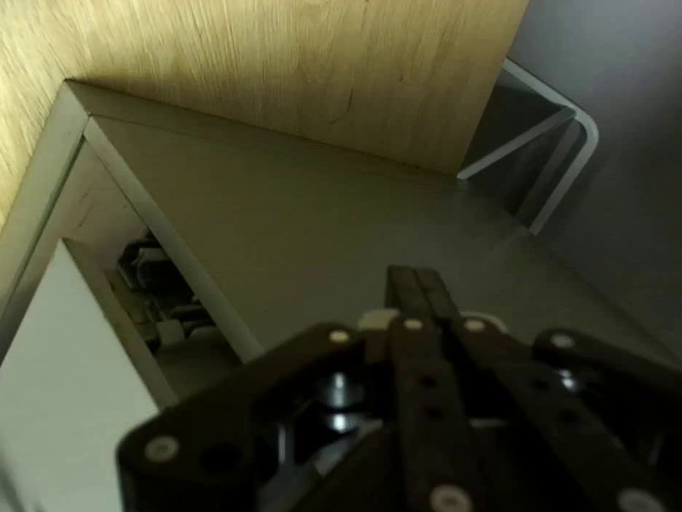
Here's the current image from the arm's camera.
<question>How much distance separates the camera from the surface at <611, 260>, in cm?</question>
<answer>about 110.2 centimeters</answer>
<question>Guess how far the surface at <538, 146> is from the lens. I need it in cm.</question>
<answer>about 115.1 centimeters</answer>
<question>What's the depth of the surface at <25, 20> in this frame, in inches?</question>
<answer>about 11.1 inches</answer>
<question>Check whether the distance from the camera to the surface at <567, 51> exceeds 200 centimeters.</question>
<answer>nope</answer>
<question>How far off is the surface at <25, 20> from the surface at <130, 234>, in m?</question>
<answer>about 0.132 meters</answer>
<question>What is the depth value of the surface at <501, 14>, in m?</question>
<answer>about 0.624 meters</answer>
